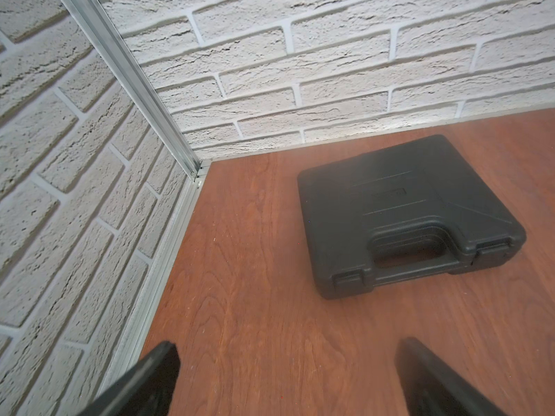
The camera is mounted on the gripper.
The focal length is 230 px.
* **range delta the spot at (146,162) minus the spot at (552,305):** 10 inches
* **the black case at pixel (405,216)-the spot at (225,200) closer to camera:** the black case at pixel (405,216)
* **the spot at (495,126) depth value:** 16 inches
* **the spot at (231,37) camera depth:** 17 inches
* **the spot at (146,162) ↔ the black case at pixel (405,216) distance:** 19 inches
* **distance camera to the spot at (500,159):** 14 inches
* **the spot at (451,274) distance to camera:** 11 inches
